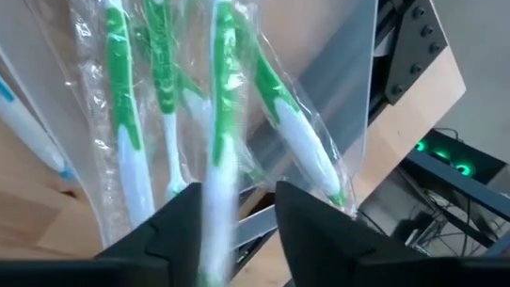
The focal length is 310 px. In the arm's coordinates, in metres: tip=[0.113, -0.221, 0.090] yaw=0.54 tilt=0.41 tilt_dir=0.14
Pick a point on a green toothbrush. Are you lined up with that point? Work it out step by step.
Green toothbrush: pixel (223, 112)
Spot straight below the gripper: (204, 139)
Error right in the image ~ 0.002 m
Error up in the image ~ 0.021 m
Image right, in the arm's axes = (cos(yaw), sin(yaw)) = (cos(0.54), sin(0.54)) = (0.858, 0.514)
Image up, in the arm's axes = (-sin(yaw), cos(yaw)) = (-0.514, 0.858)
Move = error right * image right + error up * image up = 0.002 * (0.858, 0.514) + 0.021 * (-0.514, 0.858) = (-0.009, 0.019) m
New position = tip + move = (0.113, -0.221) + (-0.009, 0.019) = (0.104, -0.202) m
Length of the move = sqrt((-0.009)**2 + 0.019**2) = 0.021 m
Lined up (within 0.02 m)? 0.021 >= 0.02, so no
